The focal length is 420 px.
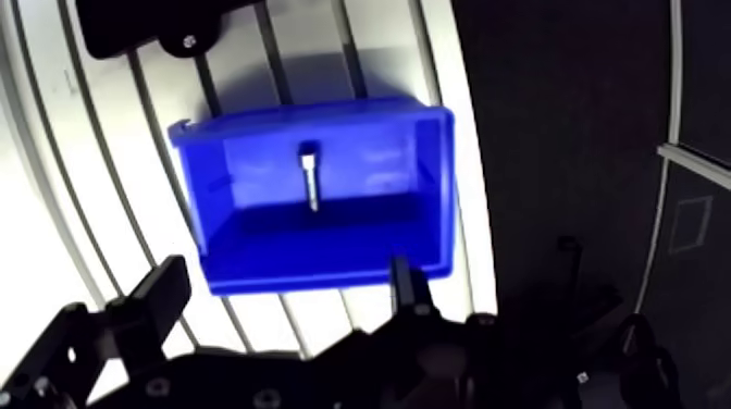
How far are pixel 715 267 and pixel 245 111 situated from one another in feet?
7.239

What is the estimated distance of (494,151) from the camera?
3.996 ft

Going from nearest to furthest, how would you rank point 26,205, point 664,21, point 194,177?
1. point 194,177
2. point 26,205
3. point 664,21

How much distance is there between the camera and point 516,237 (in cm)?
134.3

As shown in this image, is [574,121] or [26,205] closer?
[26,205]

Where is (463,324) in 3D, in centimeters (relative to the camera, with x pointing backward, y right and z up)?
(-11.7, 3.0, -3.2)

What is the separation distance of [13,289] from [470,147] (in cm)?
45.2

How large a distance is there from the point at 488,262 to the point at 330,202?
5.48 inches

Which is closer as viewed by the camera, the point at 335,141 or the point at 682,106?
the point at 335,141

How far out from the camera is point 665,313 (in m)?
1.588

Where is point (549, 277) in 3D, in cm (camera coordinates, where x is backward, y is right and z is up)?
(-142.5, 70.0, -23.0)

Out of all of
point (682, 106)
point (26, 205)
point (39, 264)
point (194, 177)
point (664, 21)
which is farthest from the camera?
point (682, 106)

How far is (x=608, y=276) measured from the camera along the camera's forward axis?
1.459 meters

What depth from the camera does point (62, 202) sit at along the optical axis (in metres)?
0.291

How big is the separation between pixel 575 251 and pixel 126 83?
59.30 inches

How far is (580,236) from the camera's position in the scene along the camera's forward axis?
1.367 metres

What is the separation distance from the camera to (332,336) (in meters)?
0.354

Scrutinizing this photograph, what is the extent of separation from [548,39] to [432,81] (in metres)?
1.044

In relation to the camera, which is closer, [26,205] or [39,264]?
[26,205]

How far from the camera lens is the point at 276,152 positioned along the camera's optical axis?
0.285 meters

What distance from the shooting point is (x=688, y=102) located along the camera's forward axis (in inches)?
46.01

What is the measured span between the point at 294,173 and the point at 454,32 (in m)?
0.149

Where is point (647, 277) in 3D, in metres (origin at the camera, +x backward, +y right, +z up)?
(-1.483, 1.243, -0.269)
